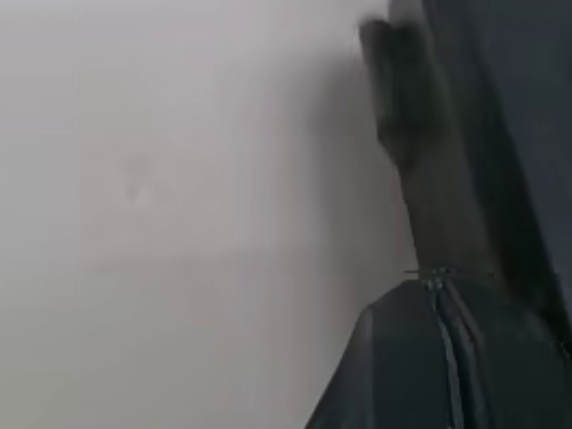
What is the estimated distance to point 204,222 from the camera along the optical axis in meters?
0.125

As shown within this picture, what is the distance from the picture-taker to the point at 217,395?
4.25 inches

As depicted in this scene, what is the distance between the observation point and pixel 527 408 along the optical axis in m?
0.067

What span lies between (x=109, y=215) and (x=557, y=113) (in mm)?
64

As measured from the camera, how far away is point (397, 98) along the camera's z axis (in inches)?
5.18

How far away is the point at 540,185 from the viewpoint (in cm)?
10.7

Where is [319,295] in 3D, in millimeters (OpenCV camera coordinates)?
(5, 11, 120)

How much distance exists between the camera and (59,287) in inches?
4.52

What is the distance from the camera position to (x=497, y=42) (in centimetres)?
12.5

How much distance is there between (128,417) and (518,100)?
0.219 ft

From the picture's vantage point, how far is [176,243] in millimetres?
121

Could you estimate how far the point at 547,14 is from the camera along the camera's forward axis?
0.130 m

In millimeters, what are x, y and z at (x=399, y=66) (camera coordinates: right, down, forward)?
(18, -24, 135)

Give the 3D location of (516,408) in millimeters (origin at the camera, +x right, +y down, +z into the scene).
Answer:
(19, 16, 67)
